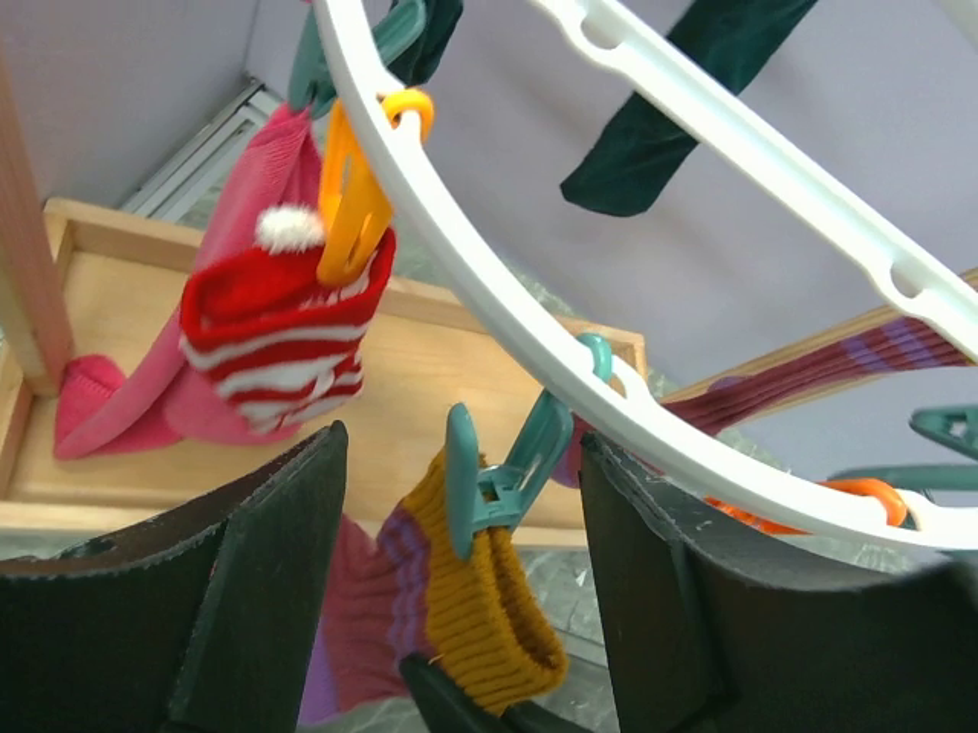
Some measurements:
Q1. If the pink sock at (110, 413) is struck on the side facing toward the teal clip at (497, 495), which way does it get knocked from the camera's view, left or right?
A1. left

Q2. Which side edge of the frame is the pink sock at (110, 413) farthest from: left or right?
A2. right

